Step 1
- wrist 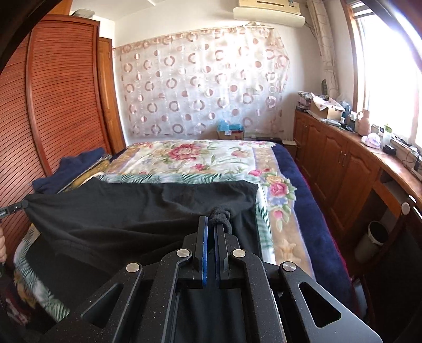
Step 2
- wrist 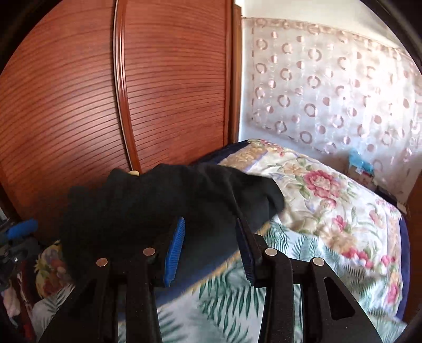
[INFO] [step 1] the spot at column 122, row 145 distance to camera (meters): 2.19
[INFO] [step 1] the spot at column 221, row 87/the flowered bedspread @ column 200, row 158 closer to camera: flowered bedspread @ column 200, row 158
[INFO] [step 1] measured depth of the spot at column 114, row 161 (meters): 1.12
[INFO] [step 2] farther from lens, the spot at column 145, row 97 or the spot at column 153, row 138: spot at column 153, row 138
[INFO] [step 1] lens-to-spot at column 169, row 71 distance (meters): 1.67
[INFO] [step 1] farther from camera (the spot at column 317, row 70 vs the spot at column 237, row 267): spot at column 317, row 70
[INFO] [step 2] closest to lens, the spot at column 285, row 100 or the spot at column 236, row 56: spot at column 236, row 56
